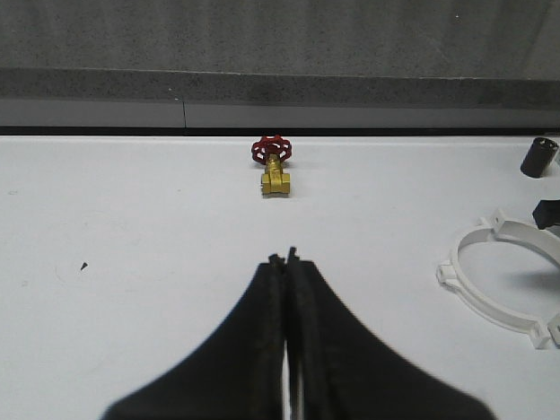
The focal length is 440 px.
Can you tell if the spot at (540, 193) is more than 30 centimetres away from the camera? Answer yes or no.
yes

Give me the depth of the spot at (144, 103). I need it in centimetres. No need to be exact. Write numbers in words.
fifty-eight centimetres

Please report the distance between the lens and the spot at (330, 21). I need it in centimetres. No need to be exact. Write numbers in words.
sixty-six centimetres

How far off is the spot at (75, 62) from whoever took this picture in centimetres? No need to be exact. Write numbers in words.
fifty-four centimetres

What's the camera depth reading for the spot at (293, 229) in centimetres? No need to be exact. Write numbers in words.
forty-nine centimetres

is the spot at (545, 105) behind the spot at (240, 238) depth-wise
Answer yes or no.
yes

